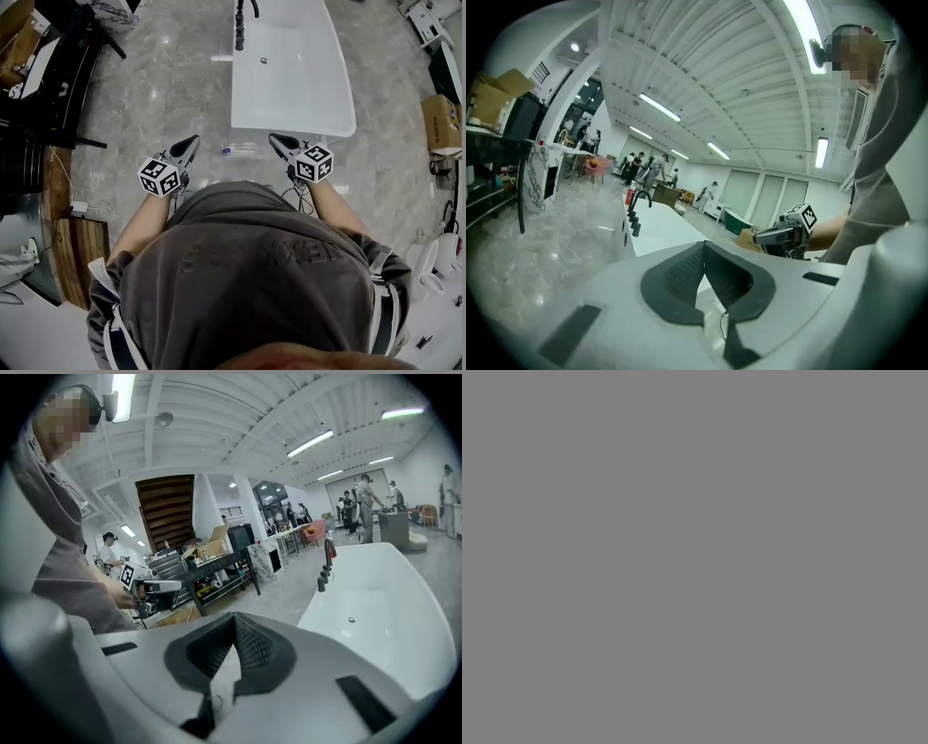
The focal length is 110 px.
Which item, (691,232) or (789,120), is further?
(789,120)

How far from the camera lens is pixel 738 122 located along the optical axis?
250.1cm

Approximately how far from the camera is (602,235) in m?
1.131

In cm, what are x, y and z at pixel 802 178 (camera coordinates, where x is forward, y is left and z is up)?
(304.5, -371.9, 23.6)

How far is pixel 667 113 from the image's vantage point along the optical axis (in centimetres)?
256.9

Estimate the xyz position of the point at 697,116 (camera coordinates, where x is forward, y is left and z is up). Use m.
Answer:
(2.915, -0.013, 1.983)

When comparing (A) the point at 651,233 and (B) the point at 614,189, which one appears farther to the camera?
(B) the point at 614,189

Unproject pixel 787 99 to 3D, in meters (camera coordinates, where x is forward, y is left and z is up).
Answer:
(1.240, -1.471, 1.422)

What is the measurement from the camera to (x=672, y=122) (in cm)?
368.6

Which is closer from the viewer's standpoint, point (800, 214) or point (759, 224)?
point (800, 214)

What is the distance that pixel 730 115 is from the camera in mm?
2365

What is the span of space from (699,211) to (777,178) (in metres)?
3.695

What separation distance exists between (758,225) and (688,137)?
4515 millimetres

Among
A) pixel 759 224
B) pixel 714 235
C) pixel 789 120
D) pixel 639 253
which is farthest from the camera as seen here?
pixel 759 224

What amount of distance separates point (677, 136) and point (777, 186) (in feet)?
15.397

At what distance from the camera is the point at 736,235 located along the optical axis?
3.678 m

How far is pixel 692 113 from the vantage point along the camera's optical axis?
2880 millimetres

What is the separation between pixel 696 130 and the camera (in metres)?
3.832

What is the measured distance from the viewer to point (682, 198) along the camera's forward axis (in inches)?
229.64

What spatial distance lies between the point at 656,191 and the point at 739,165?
3.777 m

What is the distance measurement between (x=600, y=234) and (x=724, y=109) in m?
3.238

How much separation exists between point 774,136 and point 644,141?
5.807 metres

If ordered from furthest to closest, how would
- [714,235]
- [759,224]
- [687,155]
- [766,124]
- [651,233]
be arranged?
[687,155], [759,224], [714,235], [766,124], [651,233]
